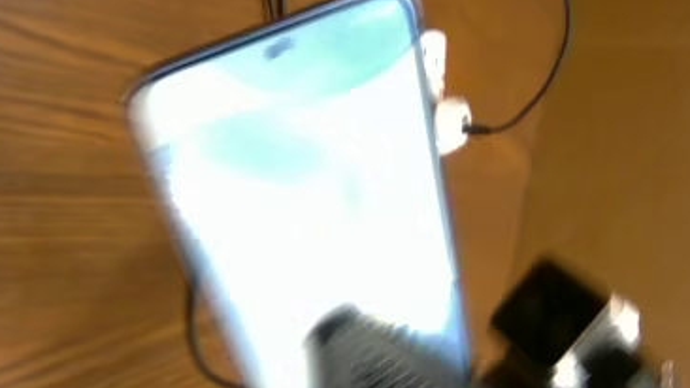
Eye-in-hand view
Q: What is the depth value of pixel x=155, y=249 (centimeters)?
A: 36.5 cm
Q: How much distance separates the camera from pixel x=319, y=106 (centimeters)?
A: 15.4 cm
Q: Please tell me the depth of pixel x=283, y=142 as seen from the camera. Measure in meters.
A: 0.153 m
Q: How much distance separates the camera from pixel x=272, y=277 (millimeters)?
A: 167 mm
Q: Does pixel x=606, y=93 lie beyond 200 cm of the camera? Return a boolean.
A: false
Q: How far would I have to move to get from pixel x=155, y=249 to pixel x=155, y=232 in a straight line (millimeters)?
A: 11 mm
